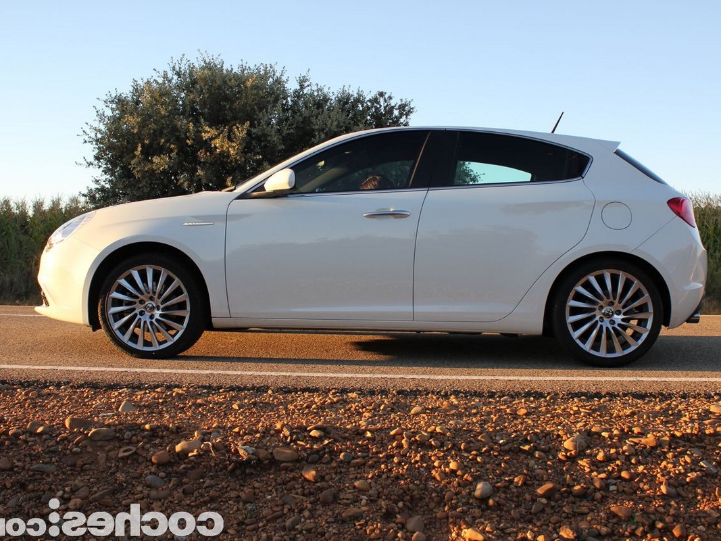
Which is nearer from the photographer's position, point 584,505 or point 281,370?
point 584,505

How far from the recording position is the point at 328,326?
6.00 metres

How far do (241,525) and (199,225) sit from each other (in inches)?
134

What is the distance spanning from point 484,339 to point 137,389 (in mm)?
3808

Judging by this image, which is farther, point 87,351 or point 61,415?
point 87,351

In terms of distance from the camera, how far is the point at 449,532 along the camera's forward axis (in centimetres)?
296

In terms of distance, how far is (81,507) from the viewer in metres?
3.09

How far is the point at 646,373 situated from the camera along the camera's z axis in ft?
18.4

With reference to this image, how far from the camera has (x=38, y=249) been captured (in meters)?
14.8

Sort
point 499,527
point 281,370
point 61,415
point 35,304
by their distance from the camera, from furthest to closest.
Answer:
point 35,304 > point 281,370 > point 61,415 > point 499,527

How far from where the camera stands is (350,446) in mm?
3503

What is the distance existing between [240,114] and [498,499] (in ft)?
57.7

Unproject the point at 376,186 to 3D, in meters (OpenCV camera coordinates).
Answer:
(0.12, -0.67, 6.10)

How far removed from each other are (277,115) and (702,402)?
658 inches

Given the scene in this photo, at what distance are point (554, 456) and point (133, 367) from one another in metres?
3.34

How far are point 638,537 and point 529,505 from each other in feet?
1.40

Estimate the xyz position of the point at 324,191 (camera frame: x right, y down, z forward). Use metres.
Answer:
(-0.29, -0.63, 6.11)

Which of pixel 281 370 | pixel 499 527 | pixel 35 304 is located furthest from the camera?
pixel 35 304

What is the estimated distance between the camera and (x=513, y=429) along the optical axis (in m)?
3.75

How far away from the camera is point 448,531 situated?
117 inches

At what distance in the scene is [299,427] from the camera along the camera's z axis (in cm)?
371

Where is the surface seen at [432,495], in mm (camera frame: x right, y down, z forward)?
(295, 924, 3158)

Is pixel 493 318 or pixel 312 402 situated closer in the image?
pixel 312 402
